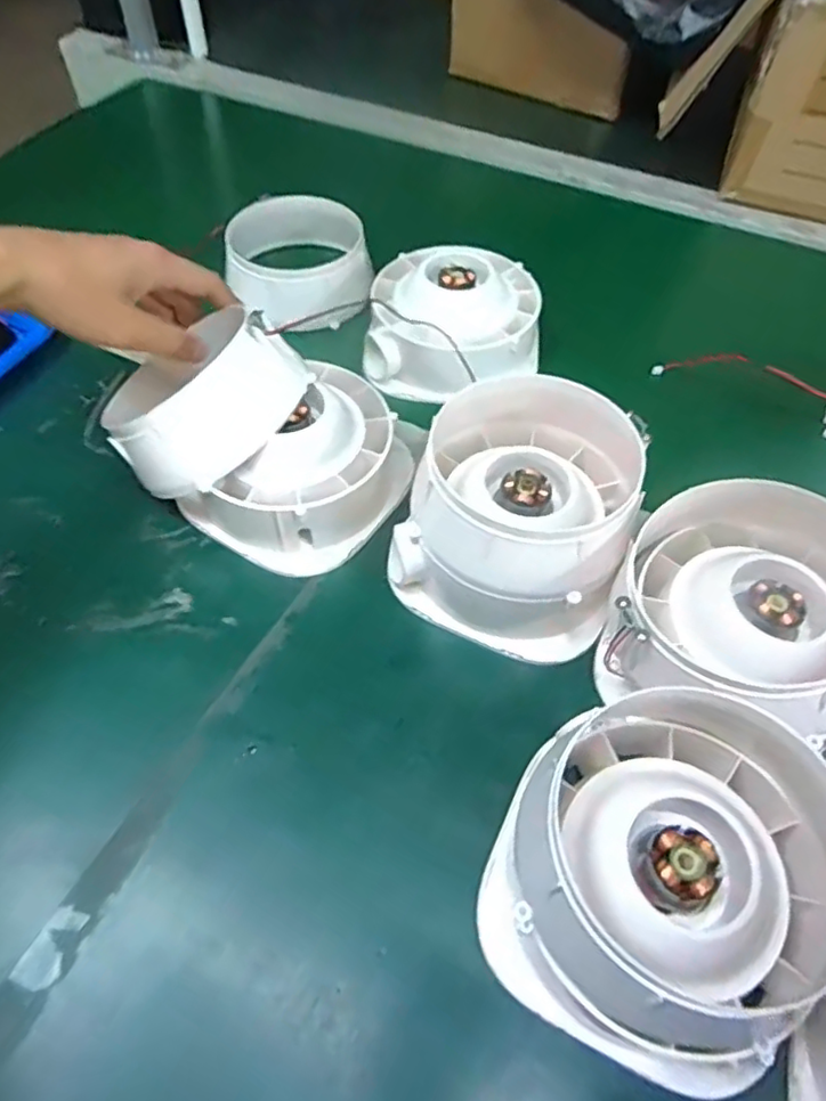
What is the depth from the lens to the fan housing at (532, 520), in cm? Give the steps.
Opposite edges: (565, 379), (476, 644)
Physical size parallel to the image plane ~ 16.4 cm
Size in the image = sqrt((565 - 476)**2 + (644 - 379)**2) = 280 px
Focal length ~ 690 px
Distance from the camera = focal length * physical size / size in the image = 690 * 16.4 / 280 = 40.4 cm
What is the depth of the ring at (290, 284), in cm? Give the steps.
Opposite edges: (225, 264), (372, 265)
Physical size parallel to the image plane ~ 12.4 cm
Size in the image = sqrt((372 - 225)**2 + (265 - 264)**2) = 147 px
Distance from the camera = focal length * physical size / size in the image = 690 * 12.4 / 147 = 58.2 cm
